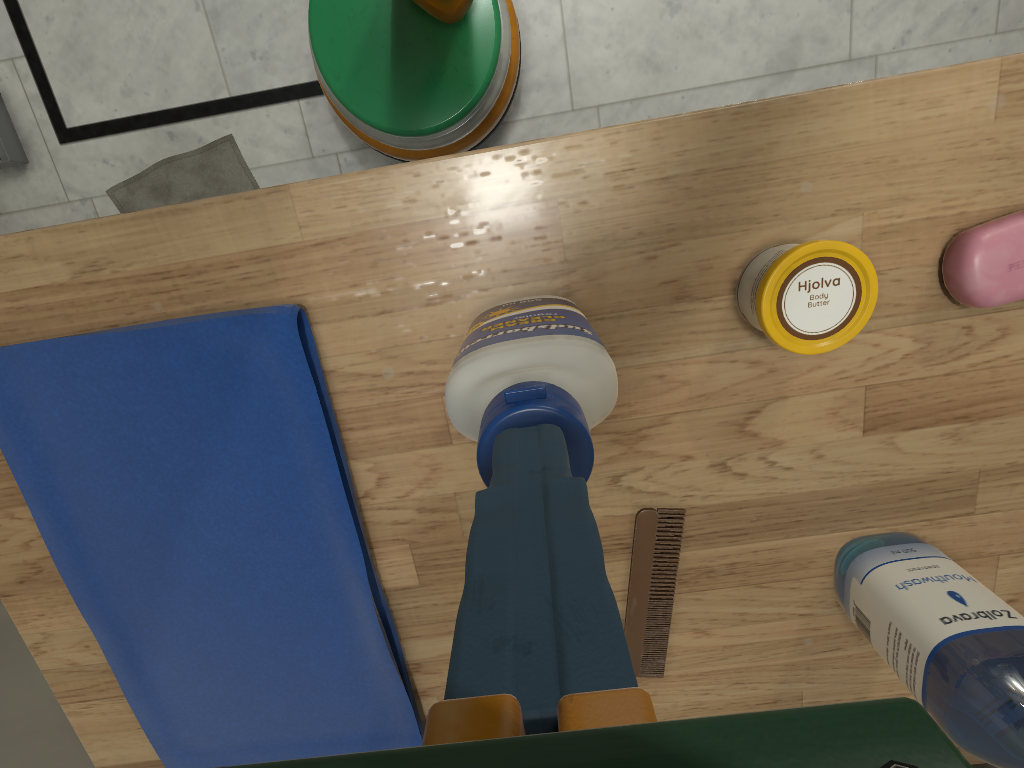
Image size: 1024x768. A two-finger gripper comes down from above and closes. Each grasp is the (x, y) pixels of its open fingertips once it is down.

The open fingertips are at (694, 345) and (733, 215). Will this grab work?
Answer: No

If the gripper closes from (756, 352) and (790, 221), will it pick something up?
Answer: Yes

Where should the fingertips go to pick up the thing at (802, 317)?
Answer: [[766, 354], [822, 223]]

